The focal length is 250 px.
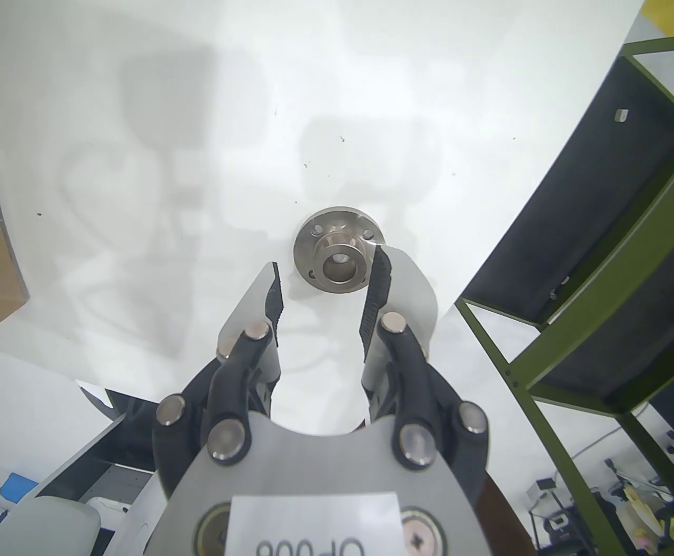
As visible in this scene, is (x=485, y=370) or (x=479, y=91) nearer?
(x=479, y=91)

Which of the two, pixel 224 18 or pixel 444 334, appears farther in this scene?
pixel 444 334

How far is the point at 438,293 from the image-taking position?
0.169 meters

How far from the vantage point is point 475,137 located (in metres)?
0.120

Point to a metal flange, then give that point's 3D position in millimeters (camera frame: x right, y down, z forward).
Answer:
(337, 253), at (4, -9, 137)

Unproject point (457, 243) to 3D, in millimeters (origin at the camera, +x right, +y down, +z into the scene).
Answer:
(78, -16, 150)

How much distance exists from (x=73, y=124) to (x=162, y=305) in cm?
12.4

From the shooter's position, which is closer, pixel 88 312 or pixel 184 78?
pixel 184 78

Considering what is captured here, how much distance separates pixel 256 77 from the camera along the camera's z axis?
4.39 inches

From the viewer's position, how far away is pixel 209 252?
162 mm

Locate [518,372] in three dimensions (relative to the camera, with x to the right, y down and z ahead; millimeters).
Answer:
(364, 196, 459)

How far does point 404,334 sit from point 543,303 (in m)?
0.933

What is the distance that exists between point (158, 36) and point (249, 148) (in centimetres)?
6.1

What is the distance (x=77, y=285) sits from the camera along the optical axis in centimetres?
18.2

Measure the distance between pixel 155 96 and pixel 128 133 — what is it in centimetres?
2.6

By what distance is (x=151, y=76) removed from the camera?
4.41 inches

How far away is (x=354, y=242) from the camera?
0.136 meters

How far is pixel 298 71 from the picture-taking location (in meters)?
0.110
